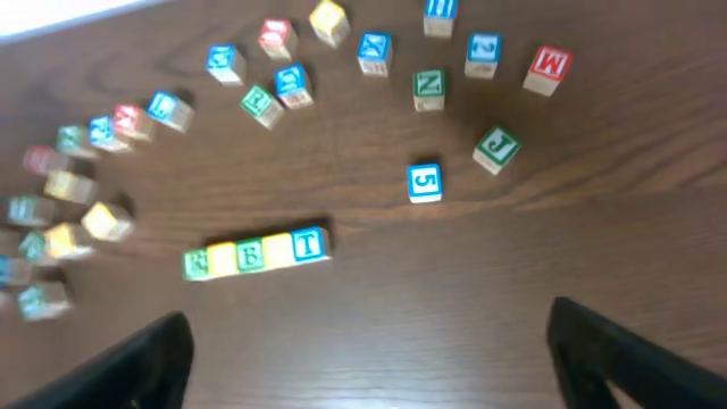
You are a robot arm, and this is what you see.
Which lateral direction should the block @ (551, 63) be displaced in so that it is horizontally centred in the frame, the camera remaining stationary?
Left
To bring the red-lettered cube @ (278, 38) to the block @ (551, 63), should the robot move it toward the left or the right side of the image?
Right
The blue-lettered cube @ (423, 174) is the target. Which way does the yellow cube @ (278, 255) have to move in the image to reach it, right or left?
Right
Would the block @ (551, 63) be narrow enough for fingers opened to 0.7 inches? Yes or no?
No
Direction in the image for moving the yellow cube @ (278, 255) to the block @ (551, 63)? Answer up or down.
Up
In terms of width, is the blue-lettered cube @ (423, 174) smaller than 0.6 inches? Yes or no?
No
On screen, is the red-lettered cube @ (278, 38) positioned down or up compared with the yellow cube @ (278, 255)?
Up
